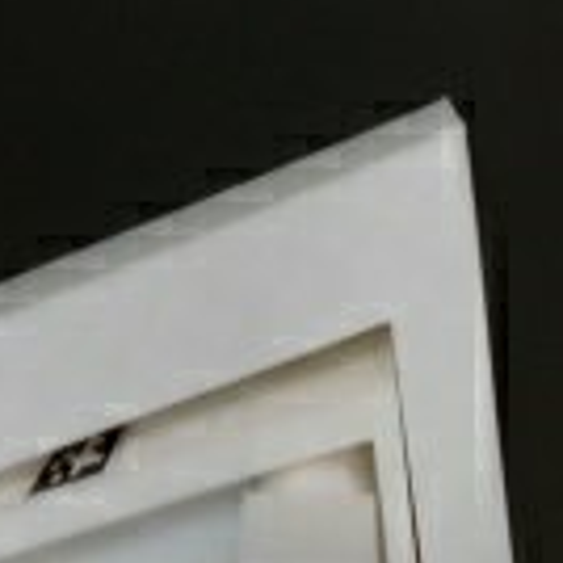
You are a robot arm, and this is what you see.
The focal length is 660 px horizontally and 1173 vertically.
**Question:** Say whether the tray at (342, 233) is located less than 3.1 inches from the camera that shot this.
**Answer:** no

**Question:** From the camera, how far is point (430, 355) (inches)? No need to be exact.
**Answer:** approx. 6 inches

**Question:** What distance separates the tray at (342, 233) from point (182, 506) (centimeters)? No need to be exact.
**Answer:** approx. 7 centimeters

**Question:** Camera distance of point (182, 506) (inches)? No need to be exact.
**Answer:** approx. 7 inches

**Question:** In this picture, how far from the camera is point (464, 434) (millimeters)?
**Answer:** approx. 145 millimeters

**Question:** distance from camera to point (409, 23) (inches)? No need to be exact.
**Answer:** approx. 6 inches

